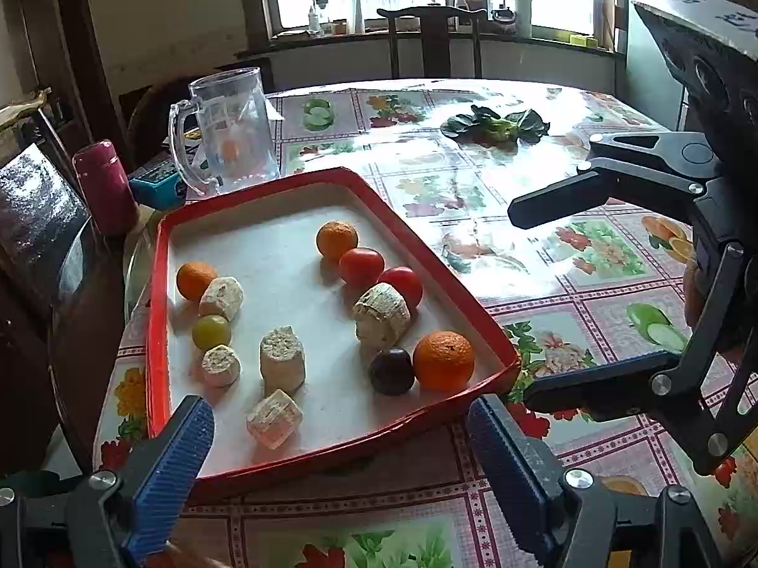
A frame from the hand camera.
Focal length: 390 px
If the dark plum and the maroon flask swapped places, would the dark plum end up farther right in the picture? no
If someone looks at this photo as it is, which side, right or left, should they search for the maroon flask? left
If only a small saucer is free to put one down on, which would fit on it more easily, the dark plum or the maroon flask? the dark plum
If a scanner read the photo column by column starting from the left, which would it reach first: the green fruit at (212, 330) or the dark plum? the green fruit
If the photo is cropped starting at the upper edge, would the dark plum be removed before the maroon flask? no
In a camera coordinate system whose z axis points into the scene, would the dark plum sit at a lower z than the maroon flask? yes
